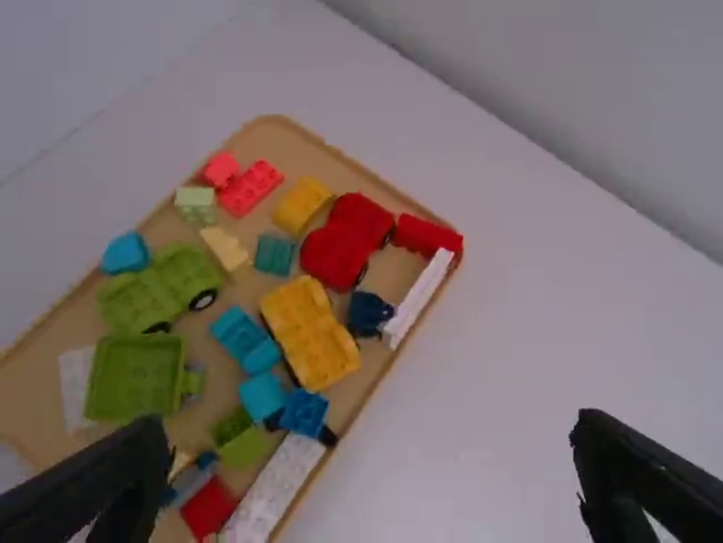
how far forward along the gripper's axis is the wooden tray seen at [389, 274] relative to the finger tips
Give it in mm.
319 millimetres.
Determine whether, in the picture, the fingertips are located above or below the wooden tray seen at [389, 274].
Below.
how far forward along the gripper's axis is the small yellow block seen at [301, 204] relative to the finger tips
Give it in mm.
344 millimetres.
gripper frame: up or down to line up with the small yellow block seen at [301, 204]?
Down.
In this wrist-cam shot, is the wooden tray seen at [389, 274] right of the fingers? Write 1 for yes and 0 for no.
1
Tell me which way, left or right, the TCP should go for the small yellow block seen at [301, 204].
Left.
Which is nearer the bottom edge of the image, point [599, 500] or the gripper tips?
Point [599, 500].
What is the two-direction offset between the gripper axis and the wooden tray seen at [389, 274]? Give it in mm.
Right 17 millimetres / down 116 millimetres.
